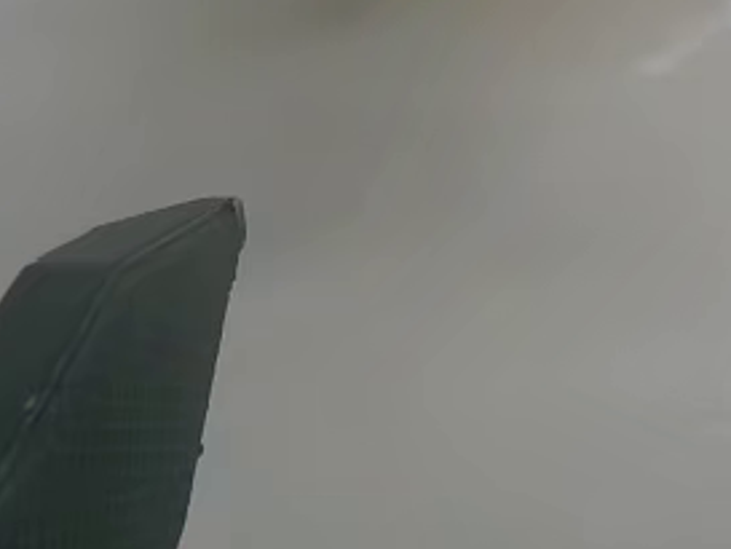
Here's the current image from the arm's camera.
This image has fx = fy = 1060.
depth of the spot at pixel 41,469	6.7 centimetres
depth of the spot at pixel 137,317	8.0 centimetres
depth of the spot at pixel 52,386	6.9 centimetres
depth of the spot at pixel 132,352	7.9 centimetres
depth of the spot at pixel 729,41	21.9 centimetres
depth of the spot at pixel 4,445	6.6 centimetres
